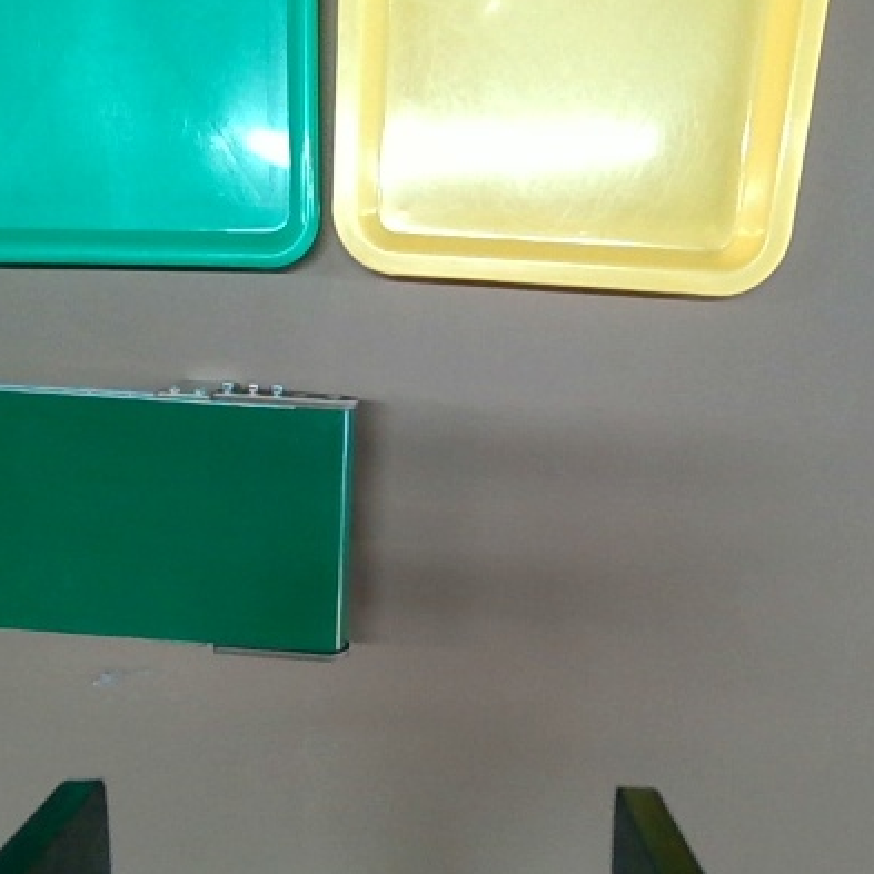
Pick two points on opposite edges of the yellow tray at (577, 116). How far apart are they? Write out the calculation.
Actual span ≈ 26.6 cm
Edge pixels: (337, 114), (808, 129)
Apparent span = √((808 - 337)² + (129 - 114)²) = 471 px
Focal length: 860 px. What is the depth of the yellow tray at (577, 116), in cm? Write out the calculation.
Depth = focal length × actual span / apparent span = 860 × 26.6 / 471 = 48.6 cm
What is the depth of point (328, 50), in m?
0.500
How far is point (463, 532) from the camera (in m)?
0.572
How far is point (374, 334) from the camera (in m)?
0.542
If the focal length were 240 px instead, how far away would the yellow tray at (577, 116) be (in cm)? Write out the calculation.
Depth = focal length × actual span / apparent span = 240 × 26.6 / 471 = 13.6 cm
